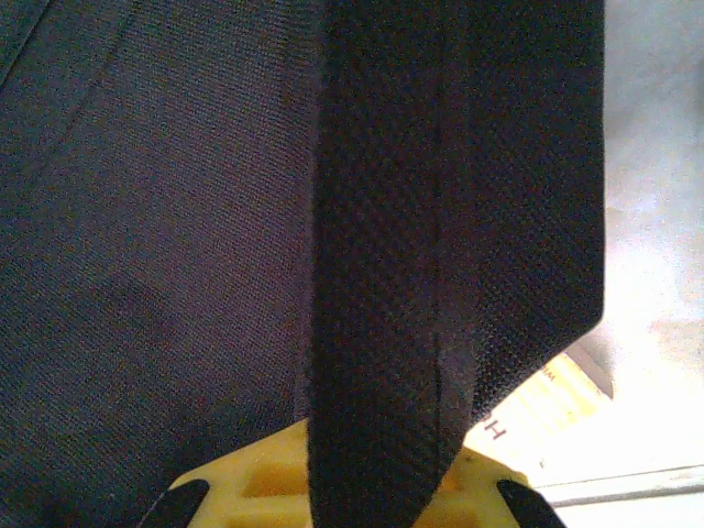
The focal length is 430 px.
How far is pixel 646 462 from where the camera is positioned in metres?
0.167

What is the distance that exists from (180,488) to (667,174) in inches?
6.74

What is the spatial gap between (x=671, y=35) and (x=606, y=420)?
0.462 feet

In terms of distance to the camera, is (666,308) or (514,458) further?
(514,458)

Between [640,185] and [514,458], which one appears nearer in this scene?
[640,185]

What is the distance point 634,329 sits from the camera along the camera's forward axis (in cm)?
16.1

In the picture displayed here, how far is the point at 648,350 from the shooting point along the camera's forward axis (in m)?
0.160

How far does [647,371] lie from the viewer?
0.530ft

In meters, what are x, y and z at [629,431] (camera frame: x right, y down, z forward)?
(0.109, 0.064, 0.168)

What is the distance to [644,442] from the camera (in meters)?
0.166

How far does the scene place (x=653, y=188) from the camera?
150mm

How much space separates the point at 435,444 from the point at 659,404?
146 mm

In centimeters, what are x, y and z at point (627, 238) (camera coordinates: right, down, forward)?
(10.1, -1.1, 15.7)

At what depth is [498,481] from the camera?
0.206ft

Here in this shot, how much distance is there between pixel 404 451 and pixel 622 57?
158 millimetres

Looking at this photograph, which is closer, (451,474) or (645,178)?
(451,474)

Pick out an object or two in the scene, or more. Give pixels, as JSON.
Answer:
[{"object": "black woven strap", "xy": [385, 275]}]

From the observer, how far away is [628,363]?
6.47 inches
